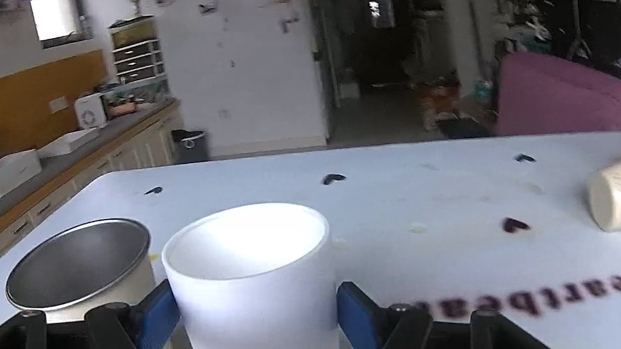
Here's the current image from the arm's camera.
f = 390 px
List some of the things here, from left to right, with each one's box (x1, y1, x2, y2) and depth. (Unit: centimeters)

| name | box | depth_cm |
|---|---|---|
| white box | [37, 128, 99, 158] | 189.8 |
| white box | [74, 93, 108, 129] | 233.4 |
| black trash bin | [171, 129, 209, 164] | 273.6 |
| white box | [339, 80, 361, 99] | 389.6 |

